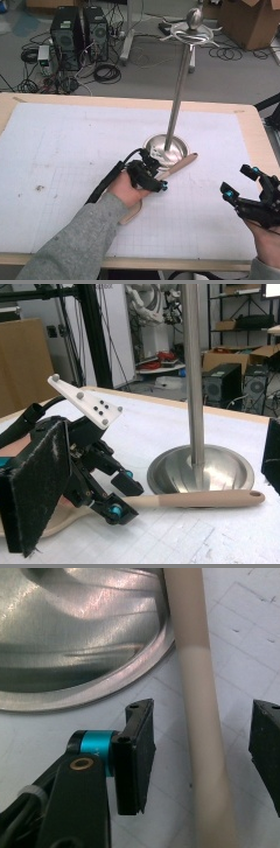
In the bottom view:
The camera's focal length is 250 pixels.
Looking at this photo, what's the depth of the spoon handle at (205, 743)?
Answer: Roughly 91 mm.
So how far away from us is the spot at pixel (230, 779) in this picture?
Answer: I'd estimate 102 mm.
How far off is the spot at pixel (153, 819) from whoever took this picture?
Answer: It's roughly 100 mm from the lens.
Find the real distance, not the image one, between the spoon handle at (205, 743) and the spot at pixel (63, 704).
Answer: Estimated: 65 mm.
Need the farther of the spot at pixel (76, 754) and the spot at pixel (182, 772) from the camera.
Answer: The spot at pixel (182, 772) is farther.
